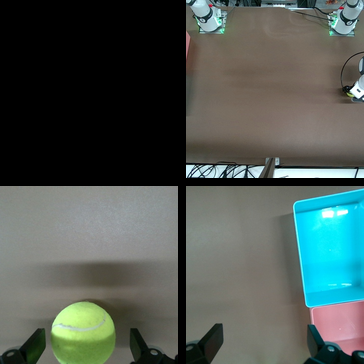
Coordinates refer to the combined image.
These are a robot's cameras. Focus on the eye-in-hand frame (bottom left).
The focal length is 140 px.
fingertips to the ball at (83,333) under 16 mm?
no
